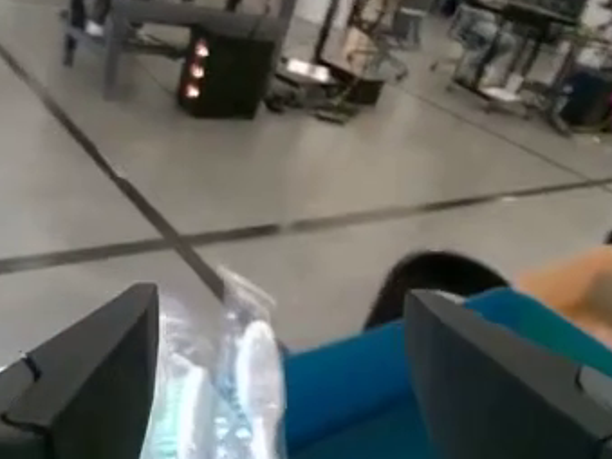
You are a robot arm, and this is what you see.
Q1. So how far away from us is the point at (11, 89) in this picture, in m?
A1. 2.853 meters

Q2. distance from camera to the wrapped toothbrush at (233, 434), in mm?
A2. 162 millimeters

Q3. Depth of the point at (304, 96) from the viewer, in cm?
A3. 408.6 centimeters

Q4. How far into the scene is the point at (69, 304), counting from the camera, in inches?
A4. 63.2 inches

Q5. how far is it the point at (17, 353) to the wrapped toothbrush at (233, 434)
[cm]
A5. 143.4 centimeters

